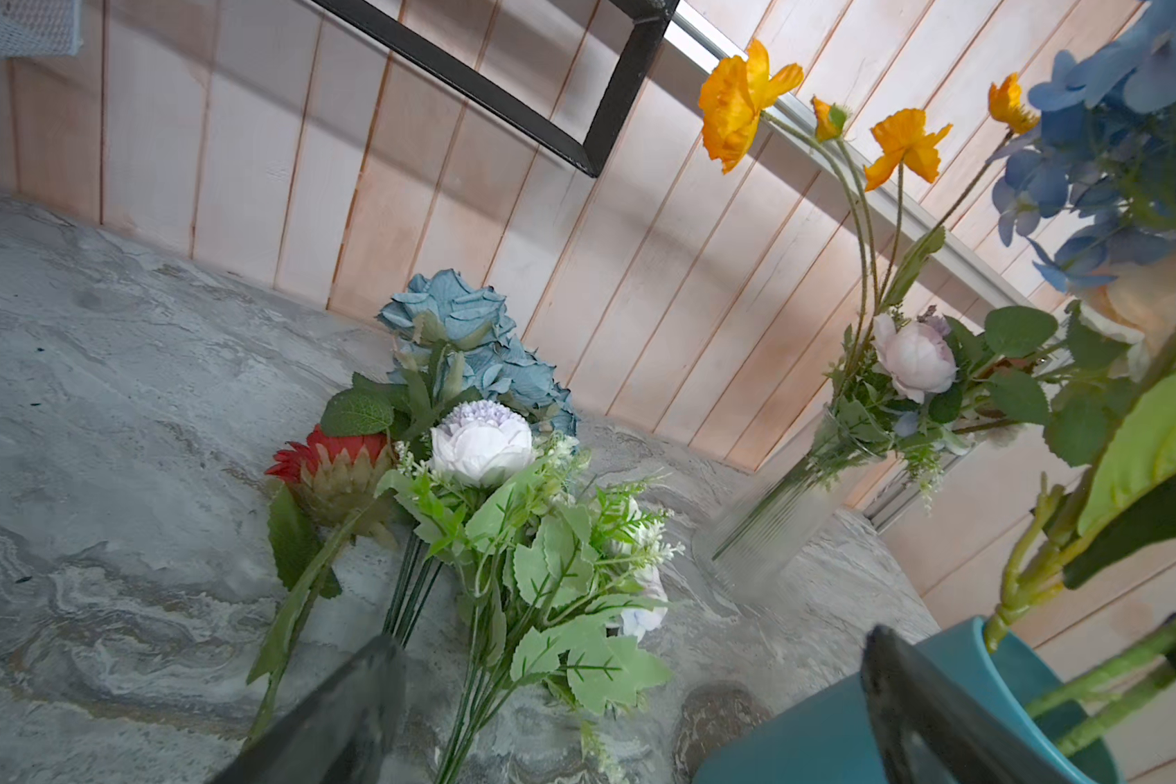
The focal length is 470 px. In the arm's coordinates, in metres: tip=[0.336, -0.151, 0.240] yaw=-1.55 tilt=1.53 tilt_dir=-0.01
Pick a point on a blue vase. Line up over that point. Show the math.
Blue vase: pixel (812, 749)
Going straight down, the gripper lands: below the image
Gap right in the image: about 0.175 m
Gap up in the image: about 0.067 m
Image right, in the arm's axes = (cos(yaw), sin(yaw)) = (cos(-1.55), sin(-1.55)) = (0.021, -1.000)
Image up, in the arm's axes = (-sin(yaw), cos(yaw)) = (1.000, 0.021)
Move = gap right * image right + gap up * image up = 0.175 * (0.021, -1.000) + 0.067 * (1.000, 0.021) = (0.071, -0.174) m
New position = tip + move = (0.336, -0.151) + (0.071, -0.174) = (0.407, -0.325) m
Length of the move = sqrt(0.071^2 + (-0.174)^2) = 0.188 m
Lined up already (within 0.02 m)? 0.188 >= 0.02, so no
